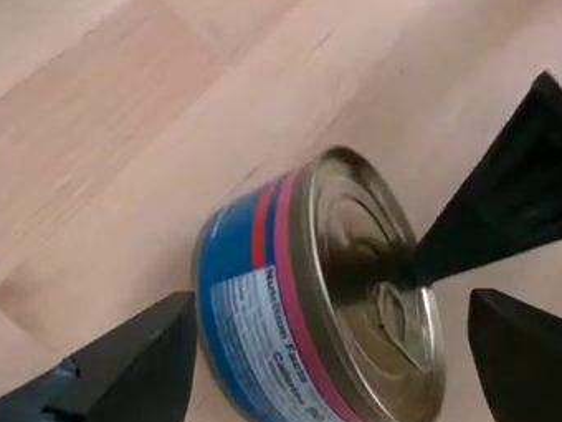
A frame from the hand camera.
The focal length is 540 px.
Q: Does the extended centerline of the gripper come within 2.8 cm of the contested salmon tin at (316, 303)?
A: Yes
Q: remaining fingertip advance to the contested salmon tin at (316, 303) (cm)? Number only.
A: 3.8
